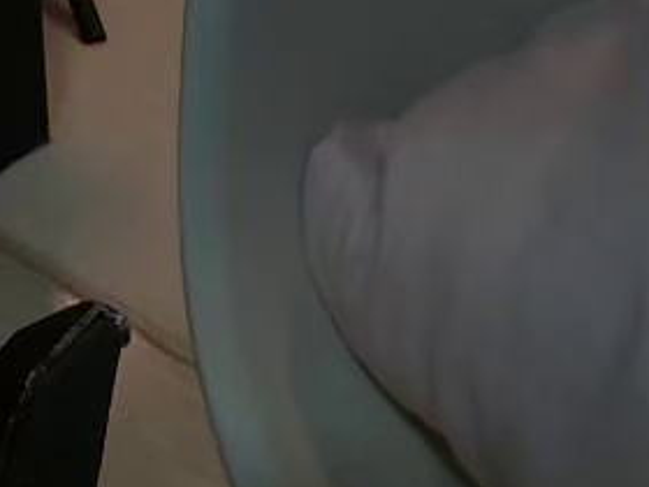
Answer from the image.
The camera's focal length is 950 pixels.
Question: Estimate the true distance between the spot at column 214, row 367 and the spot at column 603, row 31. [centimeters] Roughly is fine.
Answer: I'd say 16 cm.

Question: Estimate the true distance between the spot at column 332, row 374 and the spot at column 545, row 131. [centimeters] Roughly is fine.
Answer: I'd say 9 cm.

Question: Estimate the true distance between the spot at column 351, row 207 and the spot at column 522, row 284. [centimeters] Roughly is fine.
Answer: I'd say 6 cm.

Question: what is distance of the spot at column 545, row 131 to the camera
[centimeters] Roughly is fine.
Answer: Roughly 26 cm from the viewpoint.

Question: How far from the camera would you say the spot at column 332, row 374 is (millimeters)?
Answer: Depth: 263 mm.

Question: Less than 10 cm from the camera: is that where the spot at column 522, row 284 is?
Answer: no

